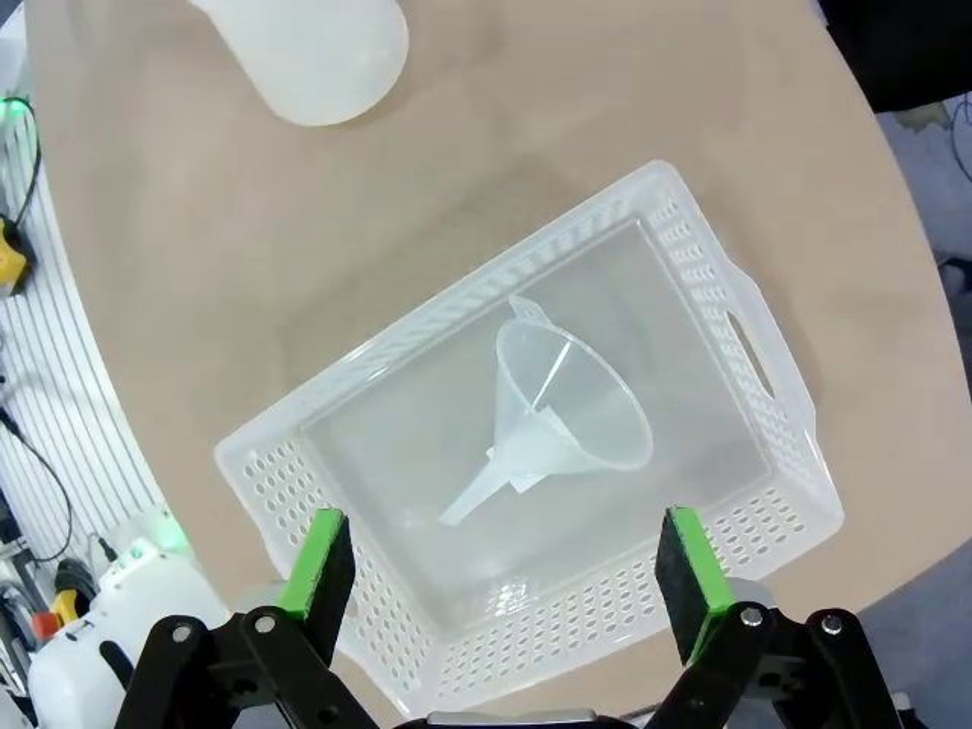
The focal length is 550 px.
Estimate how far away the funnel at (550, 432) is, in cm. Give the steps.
True span ≈ 9.9 cm
Opposite edges: (496, 415), (646, 463)
Apparent span = √((646 - 496)² + (463 - 415)²) = 157 px
Depth = focal length × true span / apparent span = 550 × 9.9 / 157 = 34.7 cm
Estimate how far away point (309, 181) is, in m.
0.332
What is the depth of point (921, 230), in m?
0.283
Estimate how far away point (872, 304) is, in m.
0.296
